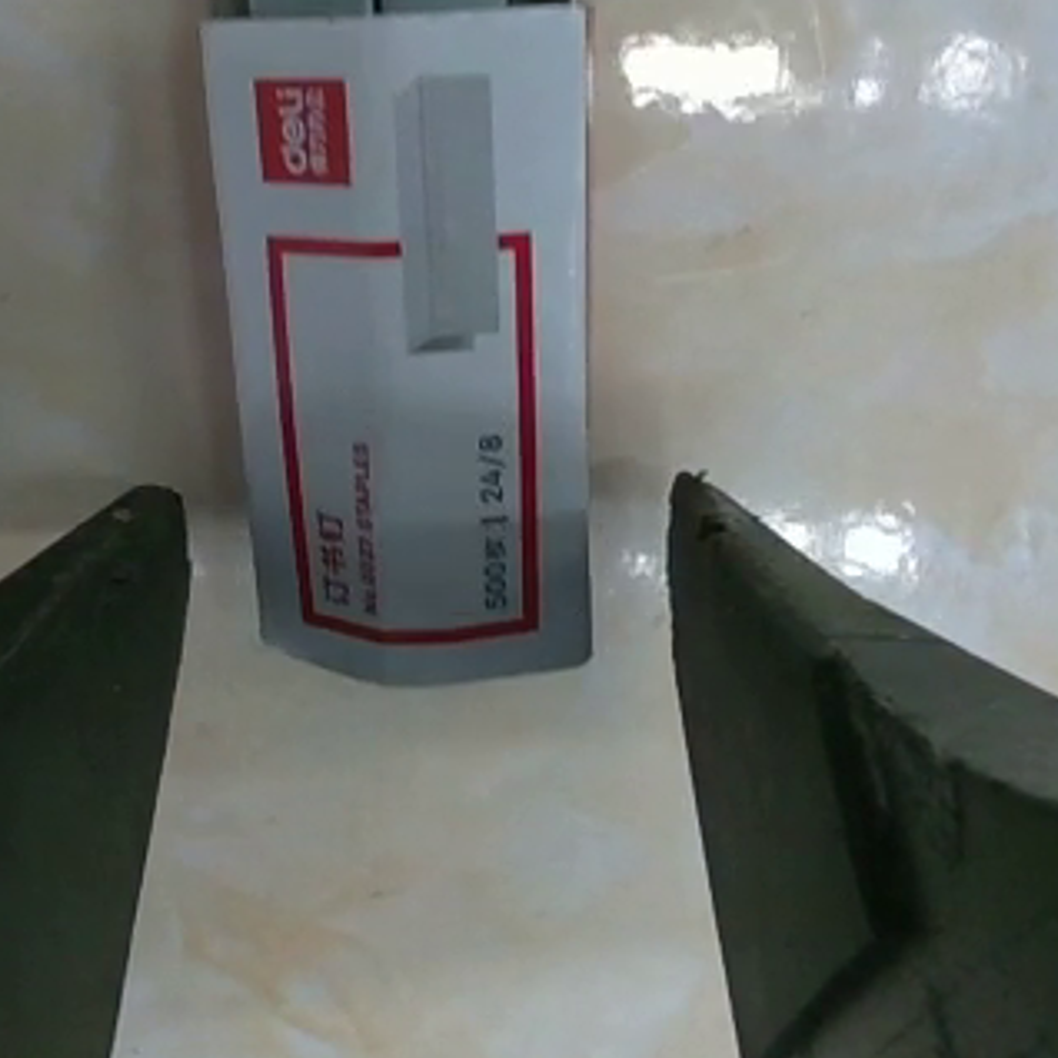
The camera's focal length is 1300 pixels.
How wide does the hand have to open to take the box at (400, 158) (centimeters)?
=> Looks like 3.5 centimeters.
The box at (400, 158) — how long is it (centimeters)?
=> 6.7 centimeters or so.
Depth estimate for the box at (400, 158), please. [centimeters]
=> 12.0 centimeters, roughly.
